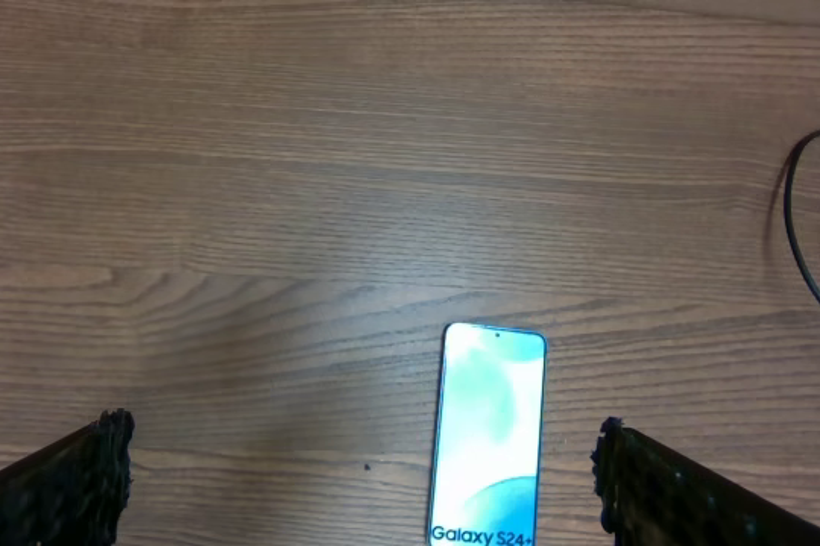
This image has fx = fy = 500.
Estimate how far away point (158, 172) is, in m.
0.362
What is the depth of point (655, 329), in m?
0.377
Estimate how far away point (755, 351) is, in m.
0.382
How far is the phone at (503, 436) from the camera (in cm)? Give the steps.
True size ≈ 7.4 cm
Endpoints: (437, 433), (540, 439)
Apparent size = √((540 − 437)² + (439 − 433)²) = 103 px
Distance = focal length × true size ÷ apparent size = 500 × 7.4 ÷ 103 = 35.9 cm
